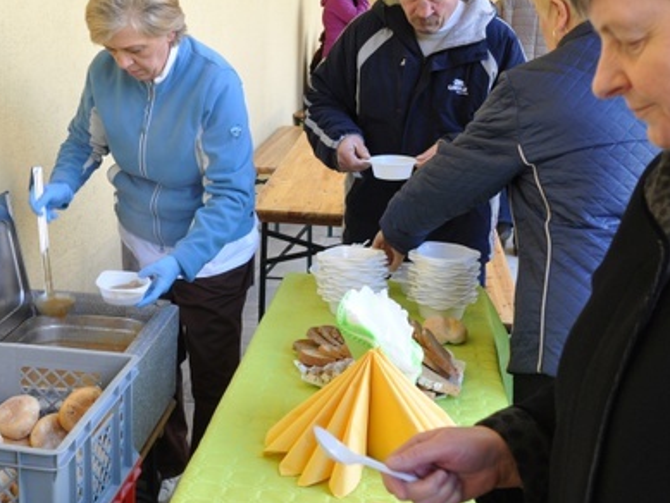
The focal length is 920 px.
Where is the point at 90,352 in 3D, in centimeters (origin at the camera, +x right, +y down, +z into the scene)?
(-50, 20, 185)

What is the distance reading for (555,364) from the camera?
188cm

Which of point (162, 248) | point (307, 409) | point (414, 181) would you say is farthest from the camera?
point (162, 248)

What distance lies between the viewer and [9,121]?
8.34 ft

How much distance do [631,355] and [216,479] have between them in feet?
3.01

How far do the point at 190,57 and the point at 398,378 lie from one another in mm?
1229

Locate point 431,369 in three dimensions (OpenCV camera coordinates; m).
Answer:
(0.20, 0.25, 1.96)

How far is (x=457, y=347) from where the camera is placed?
7.25 ft

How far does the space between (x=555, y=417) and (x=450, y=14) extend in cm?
202

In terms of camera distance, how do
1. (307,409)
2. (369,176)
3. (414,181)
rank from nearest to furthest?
(307,409)
(414,181)
(369,176)

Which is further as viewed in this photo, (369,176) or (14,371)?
(369,176)

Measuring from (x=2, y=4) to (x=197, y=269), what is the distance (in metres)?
0.90

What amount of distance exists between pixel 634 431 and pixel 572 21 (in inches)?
49.1

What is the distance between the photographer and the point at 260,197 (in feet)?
13.6

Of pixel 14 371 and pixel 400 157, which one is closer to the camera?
pixel 14 371

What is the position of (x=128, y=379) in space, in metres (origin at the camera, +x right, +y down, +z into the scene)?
(-0.40, 0.24, 1.75)

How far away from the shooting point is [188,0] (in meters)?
4.24

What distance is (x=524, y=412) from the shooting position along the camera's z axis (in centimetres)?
118

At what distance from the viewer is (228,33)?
5.19 meters

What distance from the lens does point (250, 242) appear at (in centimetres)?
278

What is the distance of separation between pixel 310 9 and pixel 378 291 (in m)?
7.61

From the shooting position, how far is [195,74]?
2.45 m

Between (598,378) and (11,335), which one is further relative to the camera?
(11,335)
